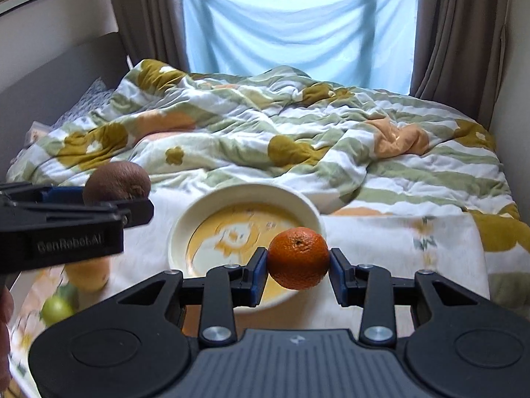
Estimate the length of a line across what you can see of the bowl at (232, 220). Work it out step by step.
Real size ≈ 18.8 cm
Edges: (168, 248), (309, 200)
Size in the image = √((309 - 168)² + (248 - 200)²) = 149 px
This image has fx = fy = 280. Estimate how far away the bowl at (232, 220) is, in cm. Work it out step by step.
Depth = focal length × real size / size in the image = 280 × 18.8 / 149 = 35.3 cm
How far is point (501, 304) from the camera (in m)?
0.381
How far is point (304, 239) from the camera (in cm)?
13.1
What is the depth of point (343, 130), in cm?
87.0
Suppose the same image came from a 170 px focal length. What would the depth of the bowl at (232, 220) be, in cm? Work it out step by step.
Depth = focal length × real size / size in the image = 170 × 18.8 / 149 = 21.4 cm
